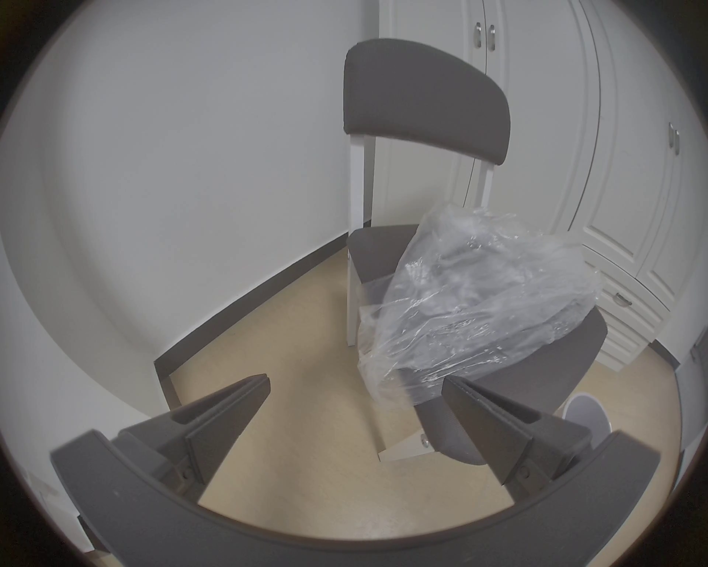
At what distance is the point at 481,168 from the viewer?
375 millimetres

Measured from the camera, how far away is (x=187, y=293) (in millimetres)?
500

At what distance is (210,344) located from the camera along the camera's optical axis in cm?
61.1

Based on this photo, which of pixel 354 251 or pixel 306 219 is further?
pixel 306 219

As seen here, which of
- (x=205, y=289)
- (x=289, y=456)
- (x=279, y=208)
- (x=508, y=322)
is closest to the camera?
(x=508, y=322)

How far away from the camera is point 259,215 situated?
63.6 centimetres

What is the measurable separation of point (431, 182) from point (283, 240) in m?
0.646

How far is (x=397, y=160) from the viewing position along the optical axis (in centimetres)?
67.3

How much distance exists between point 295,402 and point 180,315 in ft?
1.551

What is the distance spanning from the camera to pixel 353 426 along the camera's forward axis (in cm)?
44.1

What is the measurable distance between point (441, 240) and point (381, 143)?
712 mm

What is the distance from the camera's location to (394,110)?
0.241m

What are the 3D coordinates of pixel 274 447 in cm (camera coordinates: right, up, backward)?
(-20.6, -42.8, -38.3)

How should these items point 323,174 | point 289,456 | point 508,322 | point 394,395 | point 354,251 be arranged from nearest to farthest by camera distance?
point 394,395 < point 508,322 < point 354,251 < point 289,456 < point 323,174

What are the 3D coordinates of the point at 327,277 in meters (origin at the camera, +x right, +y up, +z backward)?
(-0.129, 0.038, -0.949)

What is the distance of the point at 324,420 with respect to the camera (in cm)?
45.3

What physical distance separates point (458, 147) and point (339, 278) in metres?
0.739

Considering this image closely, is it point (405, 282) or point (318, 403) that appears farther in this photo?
point (318, 403)

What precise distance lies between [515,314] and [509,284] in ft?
0.108

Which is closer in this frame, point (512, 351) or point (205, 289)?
point (512, 351)

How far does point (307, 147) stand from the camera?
66.5cm

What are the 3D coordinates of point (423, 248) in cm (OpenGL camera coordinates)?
(7.2, 3.7, -18.7)

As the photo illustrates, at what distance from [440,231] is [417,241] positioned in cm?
3.1
